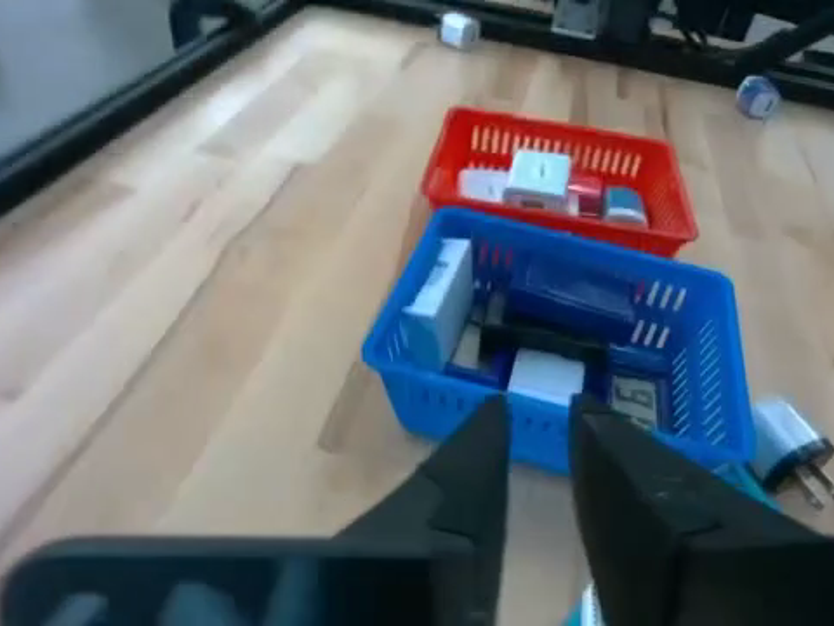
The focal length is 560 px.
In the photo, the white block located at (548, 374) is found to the right of the gripper.
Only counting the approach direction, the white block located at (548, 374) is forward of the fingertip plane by 0.15 m.
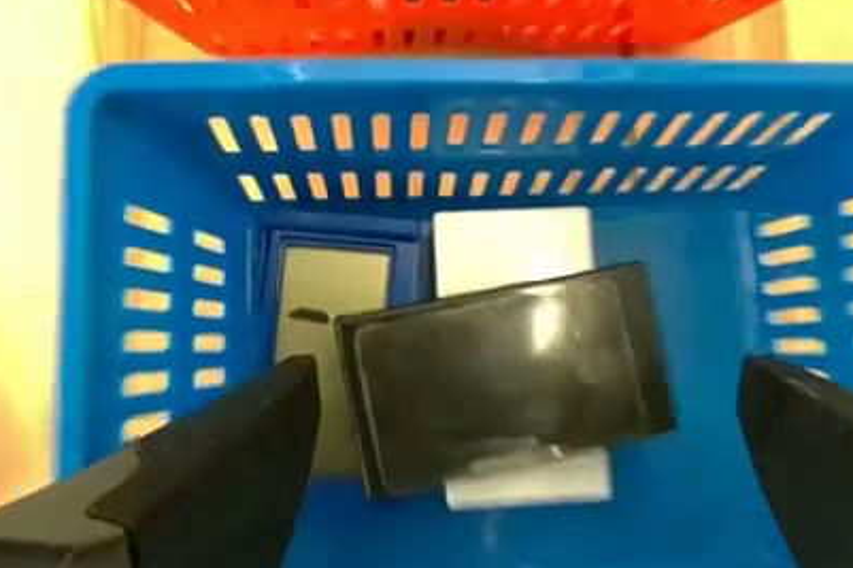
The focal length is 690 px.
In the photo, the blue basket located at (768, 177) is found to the right of the gripper.
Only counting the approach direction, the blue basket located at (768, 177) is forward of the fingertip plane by 0.06 m.
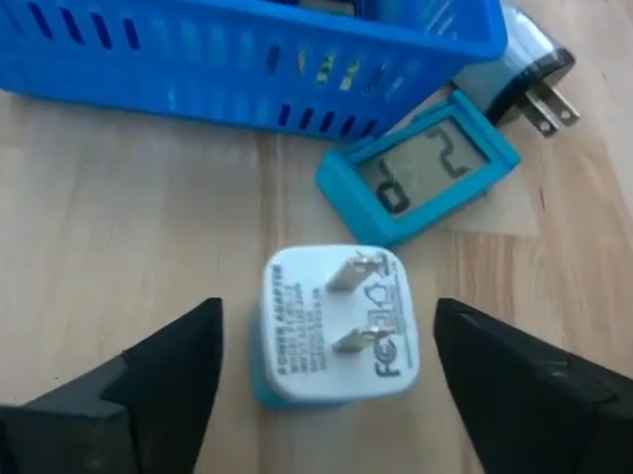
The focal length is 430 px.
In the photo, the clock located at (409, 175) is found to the right of the gripper.
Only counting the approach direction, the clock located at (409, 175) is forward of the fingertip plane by 0.04 m.
